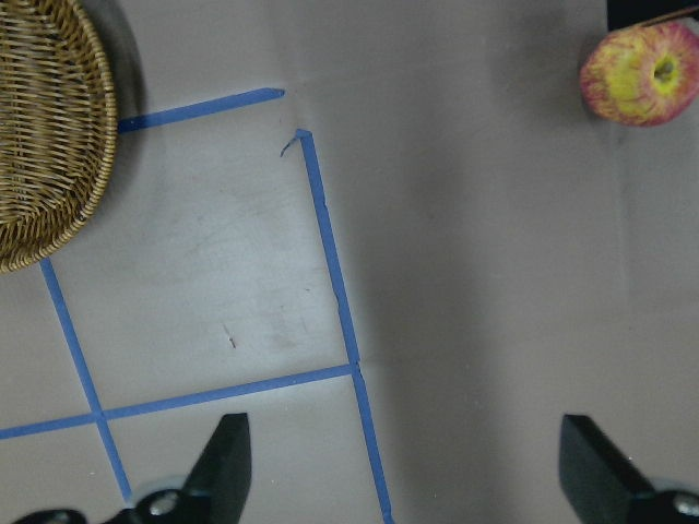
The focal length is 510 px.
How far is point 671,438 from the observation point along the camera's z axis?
467mm

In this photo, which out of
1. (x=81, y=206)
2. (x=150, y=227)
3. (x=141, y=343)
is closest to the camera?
(x=81, y=206)

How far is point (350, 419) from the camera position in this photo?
0.460 meters

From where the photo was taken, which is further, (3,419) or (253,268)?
(3,419)

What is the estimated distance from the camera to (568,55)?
38.0 centimetres

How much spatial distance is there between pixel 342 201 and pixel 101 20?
0.728 feet

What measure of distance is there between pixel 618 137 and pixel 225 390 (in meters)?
0.388

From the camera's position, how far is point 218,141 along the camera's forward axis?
397mm

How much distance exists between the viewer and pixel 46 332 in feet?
1.438

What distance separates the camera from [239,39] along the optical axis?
0.377 metres

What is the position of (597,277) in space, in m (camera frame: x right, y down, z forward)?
(0.200, 0.014, 0.425)

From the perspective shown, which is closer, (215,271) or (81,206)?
(81,206)

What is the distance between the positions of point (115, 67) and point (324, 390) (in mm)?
310

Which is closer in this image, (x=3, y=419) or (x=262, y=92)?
(x=262, y=92)

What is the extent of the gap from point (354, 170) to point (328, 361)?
16.7 cm

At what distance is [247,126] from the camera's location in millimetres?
394

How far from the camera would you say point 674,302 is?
0.432 m

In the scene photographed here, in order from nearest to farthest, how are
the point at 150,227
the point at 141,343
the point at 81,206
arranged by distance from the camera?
the point at 81,206
the point at 150,227
the point at 141,343

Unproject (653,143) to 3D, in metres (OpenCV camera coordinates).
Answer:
(0.230, -0.092, 0.397)

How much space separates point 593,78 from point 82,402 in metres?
0.495

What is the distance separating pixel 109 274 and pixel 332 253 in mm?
187

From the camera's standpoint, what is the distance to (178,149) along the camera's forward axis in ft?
1.307

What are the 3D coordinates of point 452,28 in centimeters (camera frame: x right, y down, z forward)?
(6.9, -17.1, 37.5)
